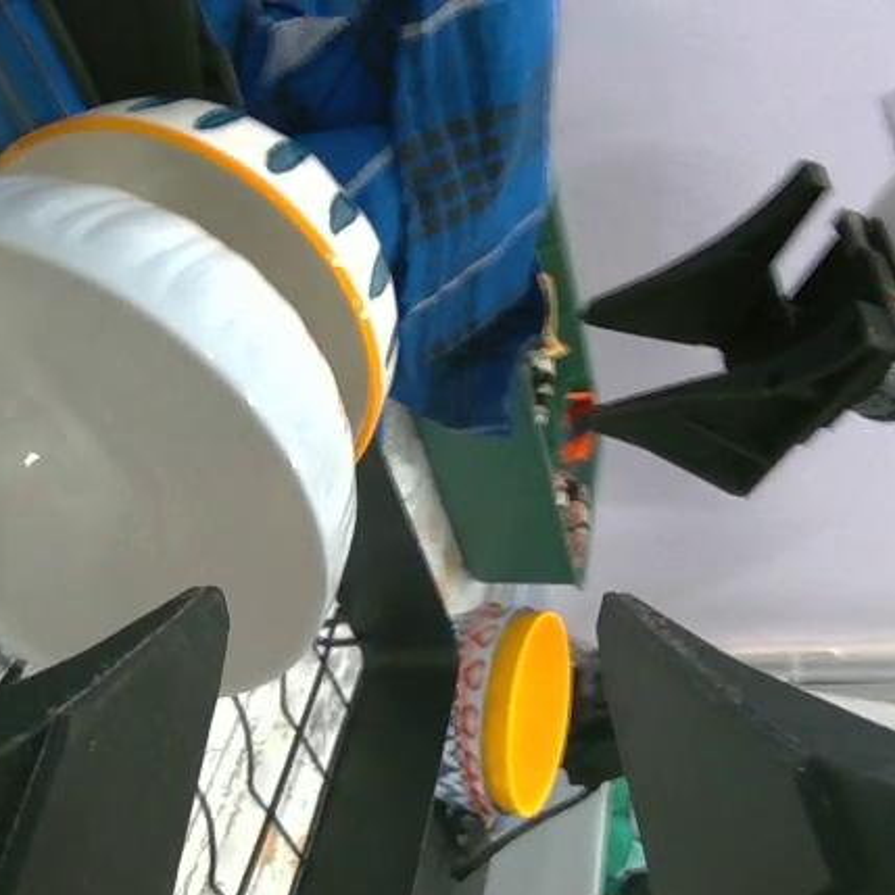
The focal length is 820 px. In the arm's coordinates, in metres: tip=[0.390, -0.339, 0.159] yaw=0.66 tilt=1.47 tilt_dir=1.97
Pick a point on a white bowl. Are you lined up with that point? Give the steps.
White bowl: at (130, 405)
Spot straight below the gripper: (289, 619)
Error right in the picture ~ -0.042 m
Error up in the picture ~ 0.025 m
Picture right, in the arm's axes = (cos(yaw), sin(yaw)) = (cos(0.66), sin(0.66)) = (0.790, 0.613)
Picture up, in the arm's axes = (-sin(yaw), cos(yaw)) = (-0.613, 0.790)
Move = error right * picture right + error up * picture up = -0.042 * (0.790, 0.613) + 0.025 * (-0.613, 0.790) = (-0.049, -0.006) m
New position = tip + move = (0.390, -0.339) + (-0.049, -0.006) = (0.341, -0.345) m
Length of the move = sqrt((-0.049)**2 + (-0.006)**2) = 0.049 m
Lined up (within 0.02 m)? 0.049 >= 0.02, so no
